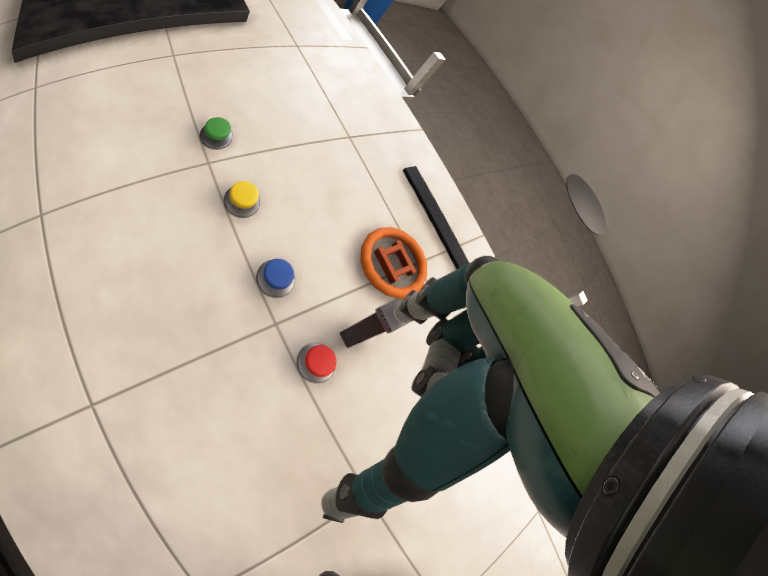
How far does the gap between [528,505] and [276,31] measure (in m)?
1.022

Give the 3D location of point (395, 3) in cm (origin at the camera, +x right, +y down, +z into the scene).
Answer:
(9.9, -245.5, 261.5)

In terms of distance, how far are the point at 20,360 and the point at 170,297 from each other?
0.689 feet

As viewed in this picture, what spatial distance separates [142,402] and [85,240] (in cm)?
21.0

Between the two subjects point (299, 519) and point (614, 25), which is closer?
point (299, 519)

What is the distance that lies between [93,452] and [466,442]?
42.0 centimetres

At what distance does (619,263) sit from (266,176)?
3.060m

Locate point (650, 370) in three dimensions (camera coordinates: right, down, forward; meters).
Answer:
(2.370, 0.734, 2.723)

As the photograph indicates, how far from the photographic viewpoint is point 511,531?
0.522 m

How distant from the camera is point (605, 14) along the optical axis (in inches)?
77.78

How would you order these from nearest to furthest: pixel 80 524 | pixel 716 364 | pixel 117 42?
1. pixel 80 524
2. pixel 117 42
3. pixel 716 364

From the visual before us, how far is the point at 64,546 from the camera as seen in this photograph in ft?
0.778

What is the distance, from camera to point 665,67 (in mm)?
1833

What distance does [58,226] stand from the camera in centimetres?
34.3

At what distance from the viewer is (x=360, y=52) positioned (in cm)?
71.8

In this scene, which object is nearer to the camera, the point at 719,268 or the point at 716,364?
the point at 719,268

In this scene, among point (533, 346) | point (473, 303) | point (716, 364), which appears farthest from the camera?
point (716, 364)

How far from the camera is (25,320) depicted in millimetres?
295

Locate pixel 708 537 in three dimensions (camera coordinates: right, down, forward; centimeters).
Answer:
(4.5, 3.4, 3.0)

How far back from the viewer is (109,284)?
36.4 cm

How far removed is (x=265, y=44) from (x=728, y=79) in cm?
287.2

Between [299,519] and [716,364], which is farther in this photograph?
[716,364]

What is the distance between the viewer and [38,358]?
29.4 cm
